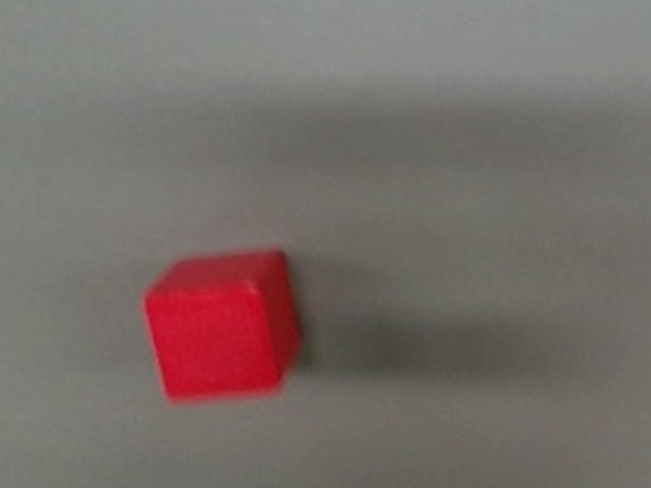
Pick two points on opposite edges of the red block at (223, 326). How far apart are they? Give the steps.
Actual span ≈ 6.6 cm
Endpoints: (150, 338), (299, 314)
Span in the image = sqrt((299 - 150)^2 + (338 - 314)^2) = 151 px
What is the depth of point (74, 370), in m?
0.429
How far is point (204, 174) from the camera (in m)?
0.395
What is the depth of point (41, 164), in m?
0.396
